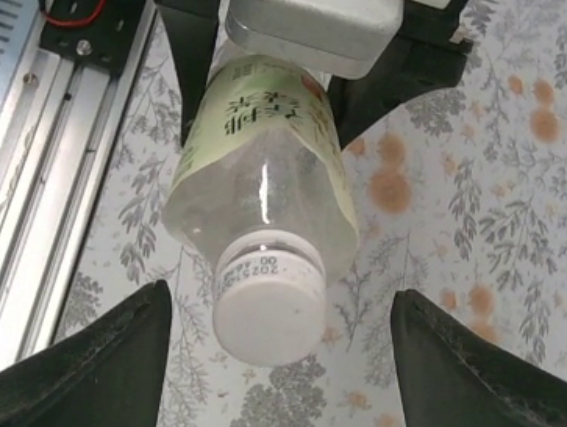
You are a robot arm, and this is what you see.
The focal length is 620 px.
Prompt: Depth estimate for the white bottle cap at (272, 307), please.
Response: about 15.5 cm

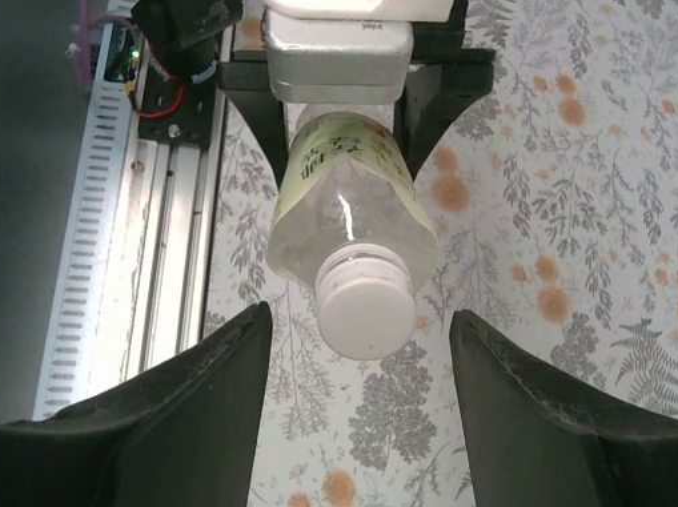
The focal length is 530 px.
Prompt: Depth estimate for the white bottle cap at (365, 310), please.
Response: about 15.1 cm

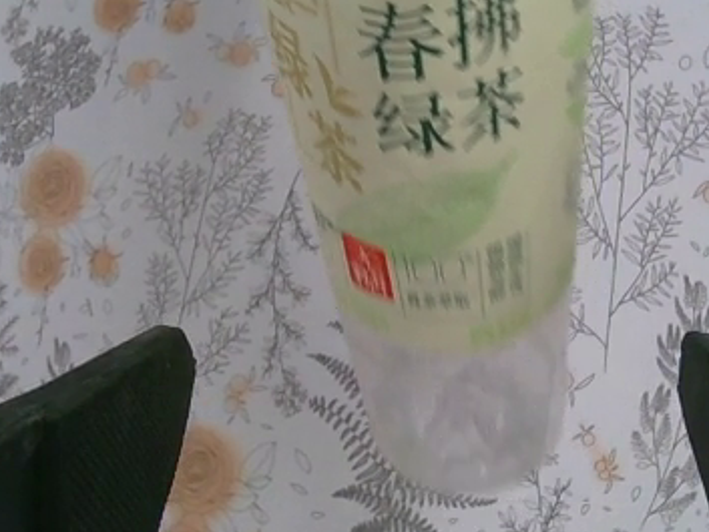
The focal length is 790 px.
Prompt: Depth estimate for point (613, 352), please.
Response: about 34.8 cm

